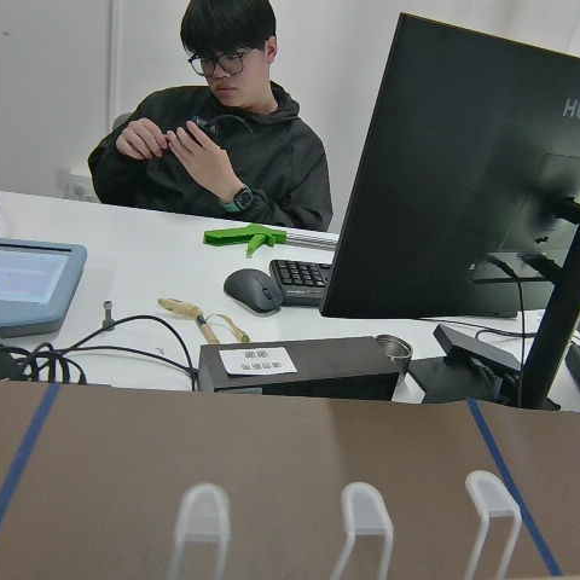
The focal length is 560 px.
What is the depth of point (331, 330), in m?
0.858
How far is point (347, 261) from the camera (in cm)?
59.0
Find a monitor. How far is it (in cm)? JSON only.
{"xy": [491, 127], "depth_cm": 56.2}
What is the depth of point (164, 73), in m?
2.118
